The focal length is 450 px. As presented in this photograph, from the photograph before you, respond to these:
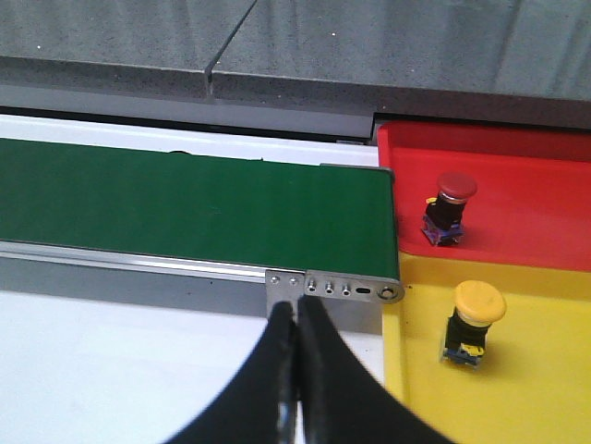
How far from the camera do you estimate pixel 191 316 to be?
0.42m

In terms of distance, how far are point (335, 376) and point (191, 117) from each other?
2.028 feet

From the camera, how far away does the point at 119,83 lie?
620mm

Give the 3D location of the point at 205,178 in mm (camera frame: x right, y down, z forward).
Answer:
(-89, -33, 462)

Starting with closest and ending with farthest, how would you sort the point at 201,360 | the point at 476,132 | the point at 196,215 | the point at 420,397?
the point at 420,397
the point at 201,360
the point at 196,215
the point at 476,132

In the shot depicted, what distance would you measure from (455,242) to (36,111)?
2.023 ft

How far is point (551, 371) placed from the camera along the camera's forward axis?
1.248ft

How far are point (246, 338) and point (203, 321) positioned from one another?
0.144ft

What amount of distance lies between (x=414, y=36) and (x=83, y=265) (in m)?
0.57

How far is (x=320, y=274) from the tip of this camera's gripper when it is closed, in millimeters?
256

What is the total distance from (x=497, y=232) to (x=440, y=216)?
0.282 feet

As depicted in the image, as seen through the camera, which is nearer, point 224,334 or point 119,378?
point 119,378

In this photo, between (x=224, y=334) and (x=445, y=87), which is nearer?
(x=224, y=334)

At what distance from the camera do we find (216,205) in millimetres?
432

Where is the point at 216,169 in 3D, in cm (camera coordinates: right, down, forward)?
(-7.9, -4.3, 47.4)

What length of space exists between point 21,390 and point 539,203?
0.56 m

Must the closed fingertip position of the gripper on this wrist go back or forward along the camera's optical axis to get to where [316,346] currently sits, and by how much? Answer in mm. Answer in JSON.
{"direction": "back", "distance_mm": 29}

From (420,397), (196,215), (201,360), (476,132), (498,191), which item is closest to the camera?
(420,397)

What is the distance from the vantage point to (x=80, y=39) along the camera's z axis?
26.24 inches

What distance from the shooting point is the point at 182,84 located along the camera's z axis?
60.7cm

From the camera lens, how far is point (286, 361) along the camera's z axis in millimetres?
84

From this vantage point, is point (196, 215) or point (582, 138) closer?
point (196, 215)

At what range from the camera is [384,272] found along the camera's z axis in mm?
372

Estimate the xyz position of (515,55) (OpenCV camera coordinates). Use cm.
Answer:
(31.5, -21.9, 64.8)

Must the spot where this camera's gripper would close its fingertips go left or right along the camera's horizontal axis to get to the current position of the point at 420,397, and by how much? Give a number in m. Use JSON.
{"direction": "right", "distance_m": 0.099}

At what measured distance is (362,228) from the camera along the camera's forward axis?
16.18 inches

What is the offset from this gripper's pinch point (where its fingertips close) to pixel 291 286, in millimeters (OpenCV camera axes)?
(-4, 31, 263)
